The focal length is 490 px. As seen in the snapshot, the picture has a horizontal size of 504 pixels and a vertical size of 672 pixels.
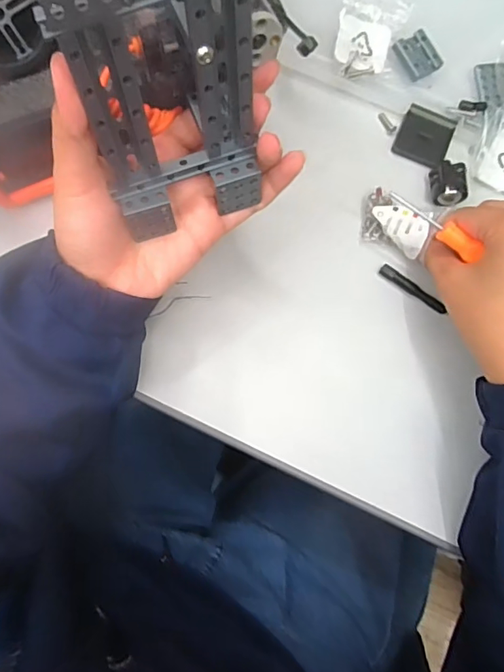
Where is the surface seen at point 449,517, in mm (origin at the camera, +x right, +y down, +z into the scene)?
(121, 113, 331)

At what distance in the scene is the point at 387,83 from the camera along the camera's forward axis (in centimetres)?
37.6

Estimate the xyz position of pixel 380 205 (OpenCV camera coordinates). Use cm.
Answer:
(8.7, -9.3, 35.5)

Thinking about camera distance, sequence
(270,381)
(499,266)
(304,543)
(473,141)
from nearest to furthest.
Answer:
1. (499,266)
2. (270,381)
3. (473,141)
4. (304,543)

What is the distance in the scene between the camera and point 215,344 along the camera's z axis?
330 millimetres

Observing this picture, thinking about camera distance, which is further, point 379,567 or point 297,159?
point 379,567

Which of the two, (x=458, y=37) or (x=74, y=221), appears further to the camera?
(x=458, y=37)

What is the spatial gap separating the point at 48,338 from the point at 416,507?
25.3 centimetres

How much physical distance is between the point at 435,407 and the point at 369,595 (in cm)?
21.9

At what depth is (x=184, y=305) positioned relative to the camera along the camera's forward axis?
32.5 centimetres

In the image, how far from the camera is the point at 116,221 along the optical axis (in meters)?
0.240

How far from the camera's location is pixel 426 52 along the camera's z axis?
14.87 inches

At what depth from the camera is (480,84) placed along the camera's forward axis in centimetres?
38.6

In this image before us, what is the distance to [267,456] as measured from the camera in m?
0.327

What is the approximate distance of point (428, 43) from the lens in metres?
0.378

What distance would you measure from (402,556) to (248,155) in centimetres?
39.5

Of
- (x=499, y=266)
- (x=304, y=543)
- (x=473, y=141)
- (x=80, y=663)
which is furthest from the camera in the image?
(x=304, y=543)

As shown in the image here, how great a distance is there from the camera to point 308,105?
14.77 inches

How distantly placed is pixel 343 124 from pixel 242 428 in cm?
24.0

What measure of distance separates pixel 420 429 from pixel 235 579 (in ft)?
0.692

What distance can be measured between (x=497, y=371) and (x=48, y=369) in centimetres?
24.8

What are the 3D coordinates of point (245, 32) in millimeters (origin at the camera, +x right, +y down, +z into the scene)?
(-4, -118, 185)

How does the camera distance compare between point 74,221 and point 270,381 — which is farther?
point 270,381
